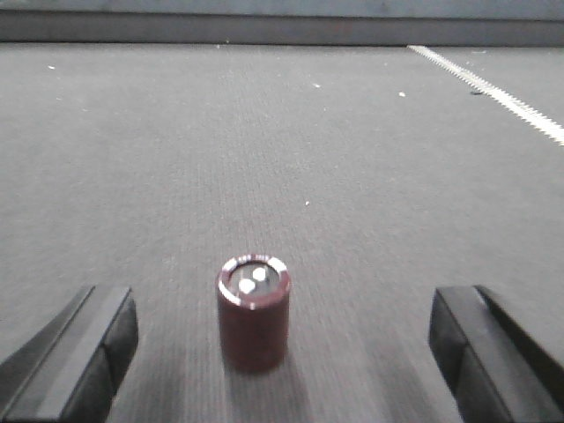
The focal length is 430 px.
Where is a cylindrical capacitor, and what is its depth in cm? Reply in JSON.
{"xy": [253, 281], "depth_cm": 16.2}
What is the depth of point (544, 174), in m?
0.348
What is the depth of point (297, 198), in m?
0.293
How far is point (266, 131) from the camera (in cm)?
37.8
